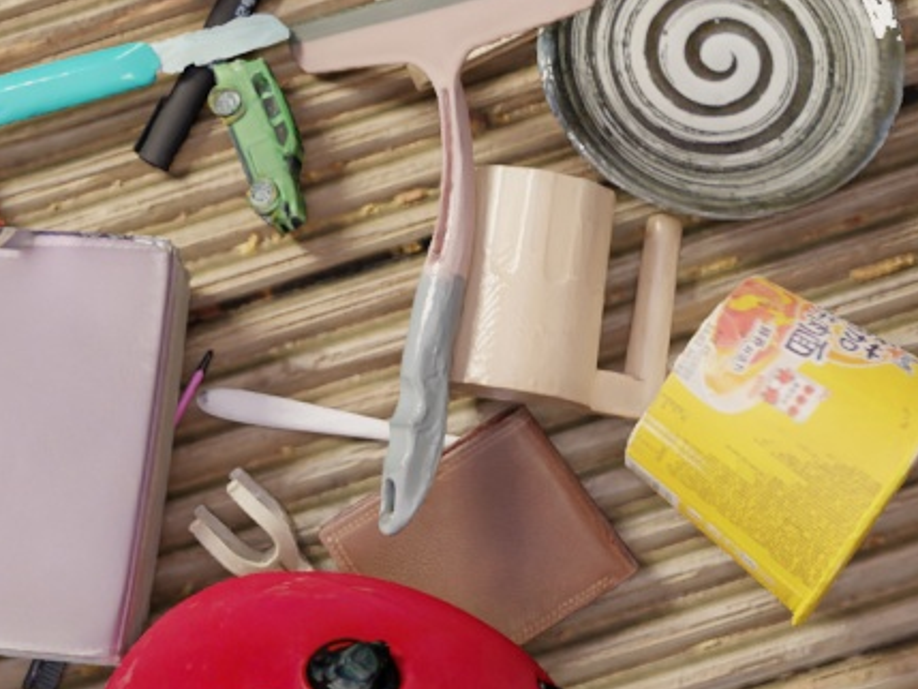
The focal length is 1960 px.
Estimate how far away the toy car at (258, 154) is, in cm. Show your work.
Edges: (228, 60), (300, 228)
Real size ≈ 9.0 cm
Size in pixels = √((300 - 228)² + (228 - 60)²) = 183 px
Depth = focal length · real size / size in pixels = 1960 · 9.0 / 183 = 96.4 cm
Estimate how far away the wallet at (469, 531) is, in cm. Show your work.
Edges: (336, 569), (546, 434)
Real size ≈ 11.9 cm
Size in pixels = √((546 - 336)² + (569 - 434)²) = 250 px
Depth = focal length · real size / size in pixels = 1960 · 11.9 / 250 = 93.3 cm
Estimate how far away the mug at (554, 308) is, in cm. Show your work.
Edges: (586, 177), (555, 413)
Real size ≈ 11.4 cm
Size in pixels = √((586 - 555)² + (413 - 177)²) = 238 px
Depth = focal length · real size / size in pixels = 1960 · 11.4 / 238 = 93.9 cm
